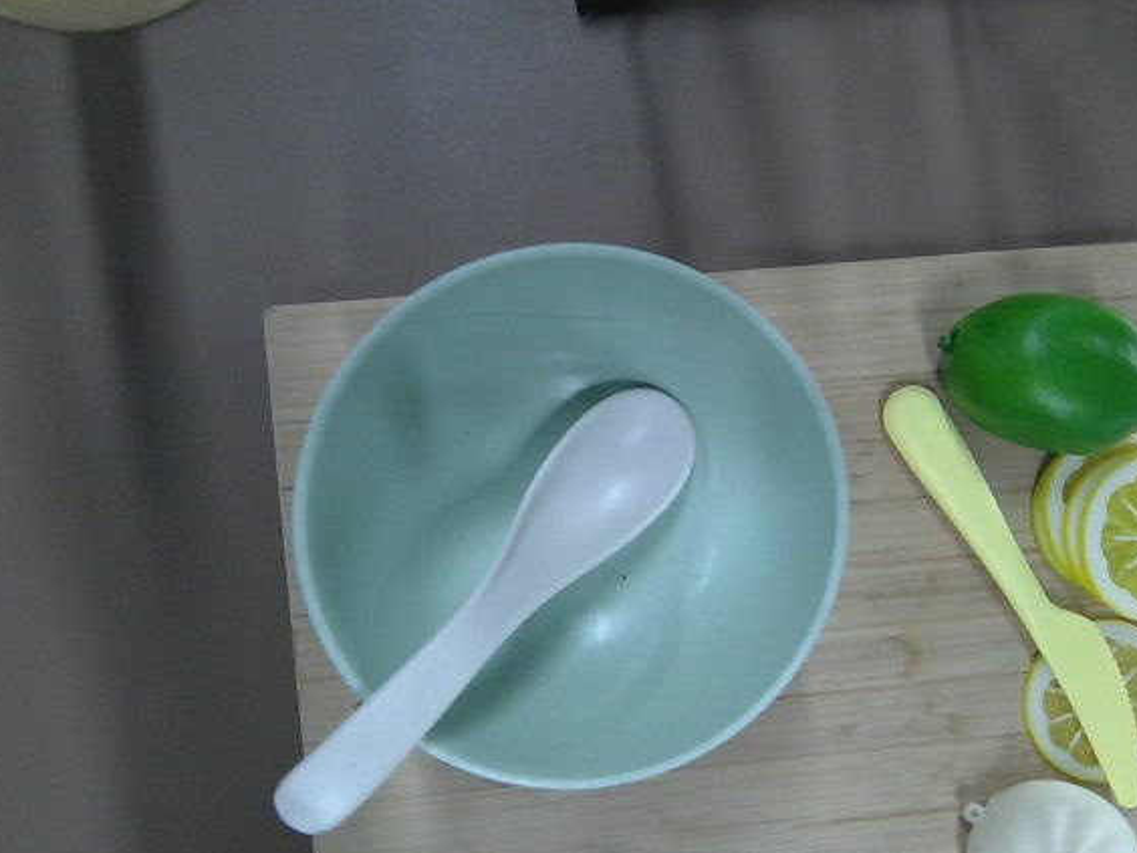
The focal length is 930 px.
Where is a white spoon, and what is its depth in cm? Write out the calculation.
Pixel: (619, 468)
Edges: (276, 810), (680, 406)
Size in the image = √((680 − 276)² + (810 − 406)²) = 571 px
Real size ≈ 14.8 cm
Distance = focal length × real size / size in the image = 930 × 14.8 / 571 = 24.1 cm
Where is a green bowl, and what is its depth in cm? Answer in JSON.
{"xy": [682, 636], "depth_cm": 27.3}
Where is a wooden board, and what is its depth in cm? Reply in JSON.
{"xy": [815, 821], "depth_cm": 33.9}
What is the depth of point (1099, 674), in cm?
33.6
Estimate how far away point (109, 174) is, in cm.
33.5
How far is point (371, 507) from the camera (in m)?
0.244
